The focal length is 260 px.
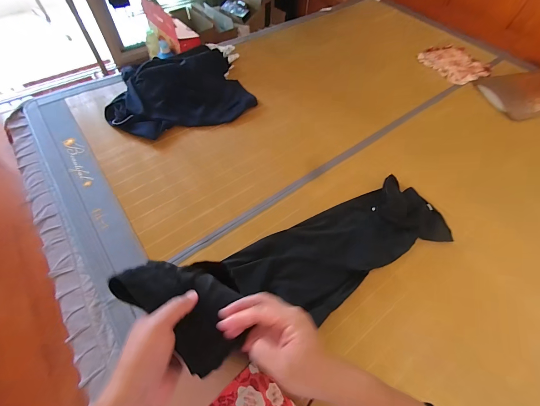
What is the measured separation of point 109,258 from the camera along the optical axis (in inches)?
27.51

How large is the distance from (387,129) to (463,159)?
0.33m

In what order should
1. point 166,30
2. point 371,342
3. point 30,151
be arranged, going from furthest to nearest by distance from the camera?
point 166,30, point 30,151, point 371,342

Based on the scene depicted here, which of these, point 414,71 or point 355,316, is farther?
point 414,71

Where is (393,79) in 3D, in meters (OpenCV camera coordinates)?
(0.595, -0.596, 1.276)

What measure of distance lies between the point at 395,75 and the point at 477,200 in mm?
697

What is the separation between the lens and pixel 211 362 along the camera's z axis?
324 mm

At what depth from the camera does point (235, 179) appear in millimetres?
905

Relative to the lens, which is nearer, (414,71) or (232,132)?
(232,132)

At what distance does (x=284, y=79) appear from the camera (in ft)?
3.87

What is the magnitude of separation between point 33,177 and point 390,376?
1140 millimetres

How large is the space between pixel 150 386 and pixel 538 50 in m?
2.08

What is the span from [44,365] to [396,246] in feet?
5.20

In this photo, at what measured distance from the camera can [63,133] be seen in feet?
3.06

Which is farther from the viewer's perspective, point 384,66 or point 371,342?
point 384,66

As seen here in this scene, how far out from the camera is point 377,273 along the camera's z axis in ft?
2.27

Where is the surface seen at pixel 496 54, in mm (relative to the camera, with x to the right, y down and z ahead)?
(1175, -771, 1375)

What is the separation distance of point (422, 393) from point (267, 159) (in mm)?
792

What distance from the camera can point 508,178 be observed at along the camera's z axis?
3.165ft

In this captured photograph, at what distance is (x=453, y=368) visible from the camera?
23.27 inches

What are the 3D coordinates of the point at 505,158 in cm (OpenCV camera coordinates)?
(88.0, -16.8, 99.3)

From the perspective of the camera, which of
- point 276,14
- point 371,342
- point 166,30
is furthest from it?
point 276,14

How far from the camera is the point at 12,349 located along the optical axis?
1.15 meters
